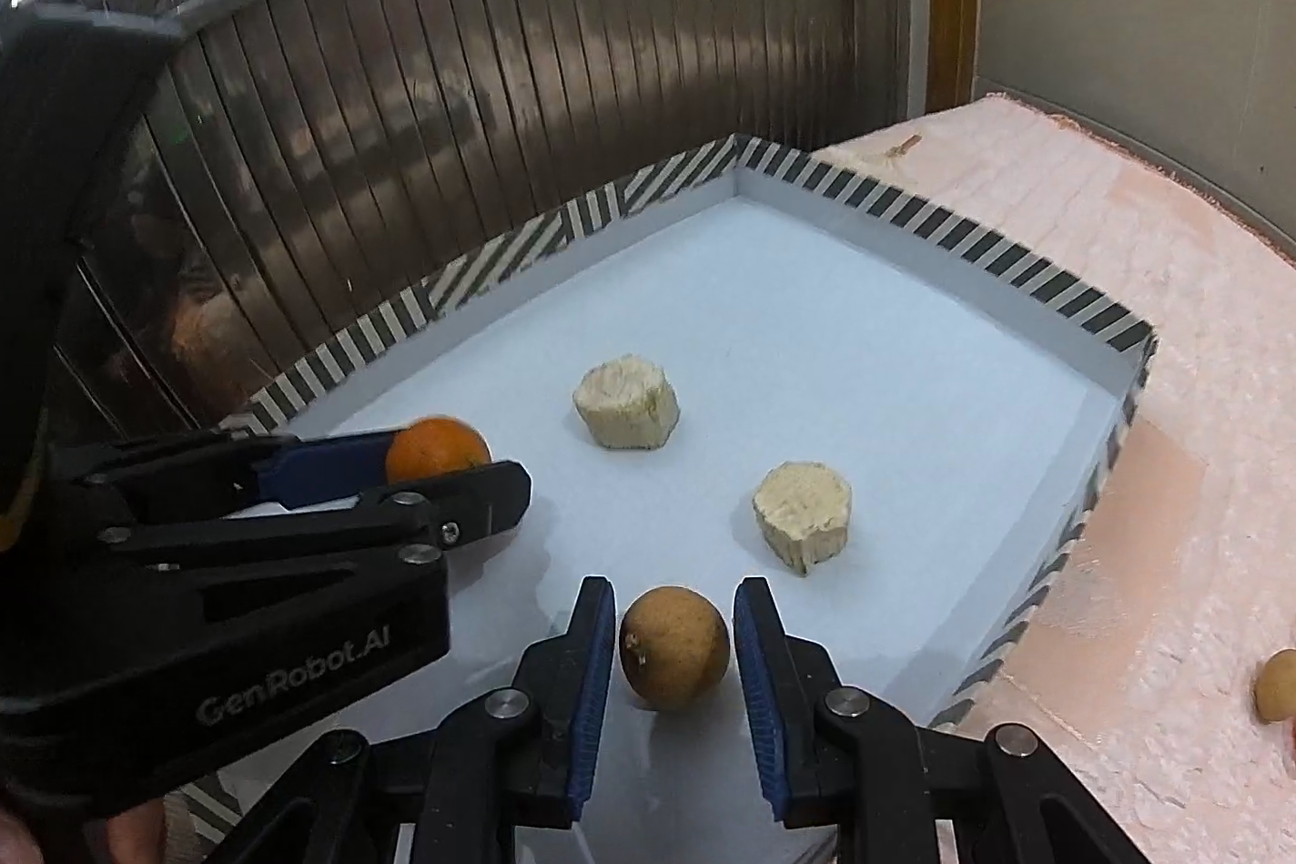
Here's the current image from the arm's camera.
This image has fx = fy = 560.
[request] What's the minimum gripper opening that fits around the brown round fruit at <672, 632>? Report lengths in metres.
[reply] 0.025 metres
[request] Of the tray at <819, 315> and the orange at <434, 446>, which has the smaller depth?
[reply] The orange
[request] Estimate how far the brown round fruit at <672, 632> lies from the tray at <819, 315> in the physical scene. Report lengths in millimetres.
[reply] 150 millimetres
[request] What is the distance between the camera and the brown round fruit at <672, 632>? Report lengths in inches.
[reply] 4.4 inches
